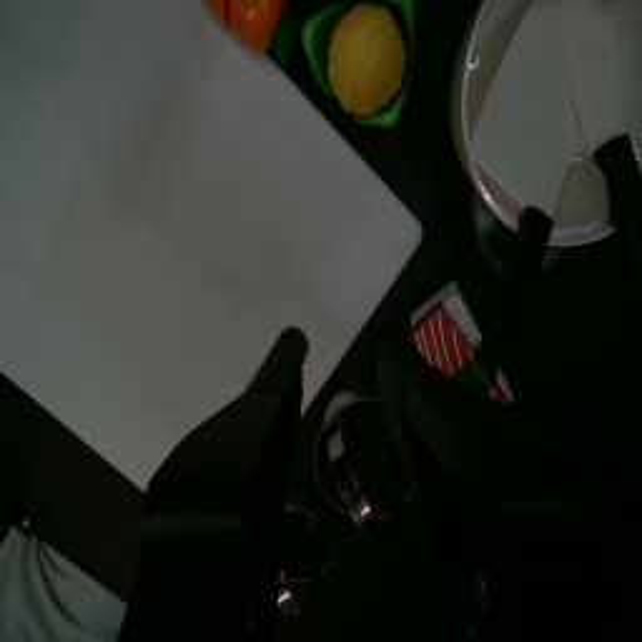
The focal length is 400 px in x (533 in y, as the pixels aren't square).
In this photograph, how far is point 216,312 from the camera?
296 millimetres

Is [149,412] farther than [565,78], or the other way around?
[149,412]

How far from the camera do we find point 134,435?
1.086 feet

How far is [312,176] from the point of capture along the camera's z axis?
265 millimetres

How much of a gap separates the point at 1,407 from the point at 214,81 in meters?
0.282

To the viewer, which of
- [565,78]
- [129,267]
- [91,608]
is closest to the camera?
[565,78]

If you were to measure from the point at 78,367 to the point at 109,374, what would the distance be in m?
0.026

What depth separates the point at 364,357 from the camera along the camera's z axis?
0.294 meters

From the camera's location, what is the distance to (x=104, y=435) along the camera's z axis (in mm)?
334

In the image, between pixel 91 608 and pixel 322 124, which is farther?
pixel 91 608

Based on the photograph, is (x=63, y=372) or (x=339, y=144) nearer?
(x=339, y=144)

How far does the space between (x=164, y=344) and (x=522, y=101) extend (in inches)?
11.02

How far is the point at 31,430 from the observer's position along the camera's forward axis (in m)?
0.340

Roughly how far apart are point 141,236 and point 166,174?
0.041 meters

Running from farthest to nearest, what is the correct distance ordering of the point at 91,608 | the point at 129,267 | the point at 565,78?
1. the point at 91,608
2. the point at 129,267
3. the point at 565,78

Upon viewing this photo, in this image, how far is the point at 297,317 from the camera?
0.291 metres

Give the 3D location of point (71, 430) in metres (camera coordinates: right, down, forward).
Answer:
(-0.217, 0.072, 0.336)

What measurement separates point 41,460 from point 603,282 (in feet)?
1.521

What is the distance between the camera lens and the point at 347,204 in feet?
0.878

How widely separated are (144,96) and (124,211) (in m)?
0.063

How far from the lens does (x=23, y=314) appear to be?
0.312 m

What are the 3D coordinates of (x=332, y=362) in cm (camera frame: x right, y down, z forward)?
(0.7, 2.4, 29.8)

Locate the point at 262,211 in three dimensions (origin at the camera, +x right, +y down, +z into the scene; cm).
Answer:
(-4.2, -5.6, 27.4)
